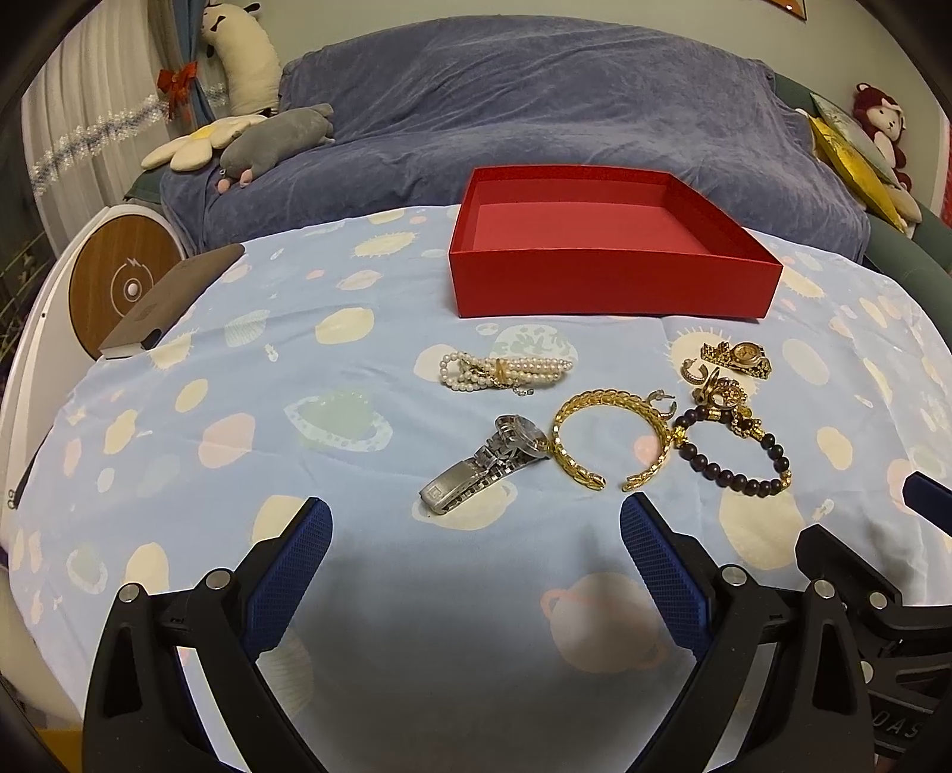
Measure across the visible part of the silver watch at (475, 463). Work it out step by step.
Real size ≈ 6.1 cm
Opposite edges: (419, 494), (539, 429)
Apparent size = √((539 - 419)² + (494 - 429)²) = 136 px
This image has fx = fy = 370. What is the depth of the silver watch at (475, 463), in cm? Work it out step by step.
Distance from the camera = focal length · real size / apparent size = 370 · 6.1 / 136 = 16.6 cm
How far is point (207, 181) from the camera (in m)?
0.771
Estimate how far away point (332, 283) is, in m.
0.294
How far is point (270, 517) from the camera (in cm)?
15.2
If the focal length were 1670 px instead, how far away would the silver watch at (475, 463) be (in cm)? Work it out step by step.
Distance from the camera = focal length · real size / apparent size = 1670 · 6.1 / 136 = 74.9 cm
